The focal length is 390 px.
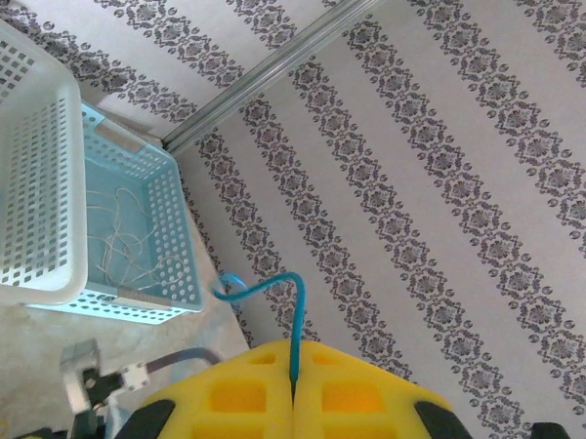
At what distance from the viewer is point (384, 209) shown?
28.52 inches

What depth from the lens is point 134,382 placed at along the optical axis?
0.27 metres

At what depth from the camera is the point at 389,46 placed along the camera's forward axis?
0.74m

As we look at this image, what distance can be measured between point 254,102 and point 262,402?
0.83m

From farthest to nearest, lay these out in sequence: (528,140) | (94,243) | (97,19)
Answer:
(528,140) → (97,19) → (94,243)

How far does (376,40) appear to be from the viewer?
2.450ft

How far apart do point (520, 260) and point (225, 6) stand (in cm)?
64.9

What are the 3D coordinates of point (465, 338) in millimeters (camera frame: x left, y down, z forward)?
(-296, 204, 658)

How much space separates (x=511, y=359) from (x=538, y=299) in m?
0.11

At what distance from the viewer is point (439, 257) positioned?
0.68 metres

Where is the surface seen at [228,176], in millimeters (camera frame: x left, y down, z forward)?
(145, -97, 858)

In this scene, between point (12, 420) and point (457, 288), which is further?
point (457, 288)

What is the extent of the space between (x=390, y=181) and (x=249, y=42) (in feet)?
1.25

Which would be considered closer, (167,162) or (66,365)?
(66,365)

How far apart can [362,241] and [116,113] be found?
542 mm

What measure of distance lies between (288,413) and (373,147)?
0.72m

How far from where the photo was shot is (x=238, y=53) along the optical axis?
752 millimetres

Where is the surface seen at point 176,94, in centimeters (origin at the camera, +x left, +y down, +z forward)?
(23.8, -25.5, 77.8)

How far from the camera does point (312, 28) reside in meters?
0.77

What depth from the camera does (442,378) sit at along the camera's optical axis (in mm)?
668

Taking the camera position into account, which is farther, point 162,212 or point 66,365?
point 162,212

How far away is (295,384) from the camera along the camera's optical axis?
0.07 meters

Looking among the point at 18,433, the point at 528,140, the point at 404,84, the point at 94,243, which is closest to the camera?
the point at 18,433
